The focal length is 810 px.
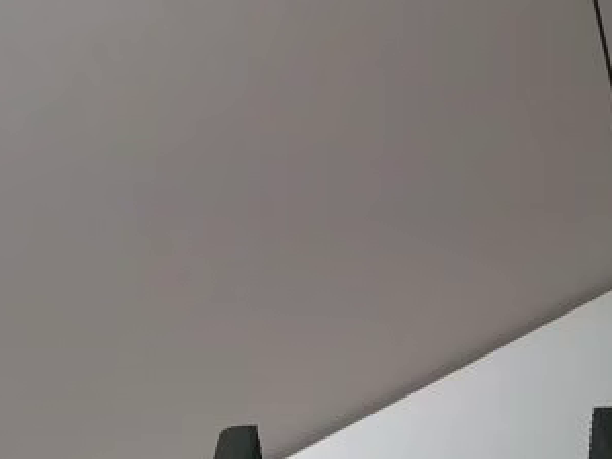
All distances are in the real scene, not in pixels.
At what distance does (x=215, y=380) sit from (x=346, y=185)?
159 mm

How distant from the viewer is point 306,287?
1.861ft

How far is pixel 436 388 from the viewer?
599 mm

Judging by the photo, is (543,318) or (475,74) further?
(543,318)

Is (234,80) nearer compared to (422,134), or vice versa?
(234,80)

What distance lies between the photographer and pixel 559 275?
63.1 cm

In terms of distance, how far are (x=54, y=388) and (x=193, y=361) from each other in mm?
87

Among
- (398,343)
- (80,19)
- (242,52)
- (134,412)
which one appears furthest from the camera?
(398,343)

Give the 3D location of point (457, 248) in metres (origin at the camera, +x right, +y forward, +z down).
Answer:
(0.114, 0.597, 0.014)

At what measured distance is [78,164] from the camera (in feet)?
1.651

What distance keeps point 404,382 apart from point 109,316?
8.72 inches

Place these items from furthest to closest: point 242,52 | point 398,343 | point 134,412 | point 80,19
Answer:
point 398,343 > point 134,412 > point 242,52 > point 80,19

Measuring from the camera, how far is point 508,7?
0.565m

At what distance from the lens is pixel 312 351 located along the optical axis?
58.0 centimetres

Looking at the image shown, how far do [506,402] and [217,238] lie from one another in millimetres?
229

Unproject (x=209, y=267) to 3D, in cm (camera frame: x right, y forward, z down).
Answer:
(-6.2, 54.3, 2.4)

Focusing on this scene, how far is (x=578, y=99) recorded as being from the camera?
0.600 meters

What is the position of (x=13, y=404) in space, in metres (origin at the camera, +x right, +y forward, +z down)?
(-0.179, 0.524, 0.107)

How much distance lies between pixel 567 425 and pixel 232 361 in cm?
22.7

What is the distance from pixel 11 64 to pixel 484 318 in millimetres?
376

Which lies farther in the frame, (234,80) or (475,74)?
(475,74)

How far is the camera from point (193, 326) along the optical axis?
549mm

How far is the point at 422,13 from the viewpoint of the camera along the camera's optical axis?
0.546m
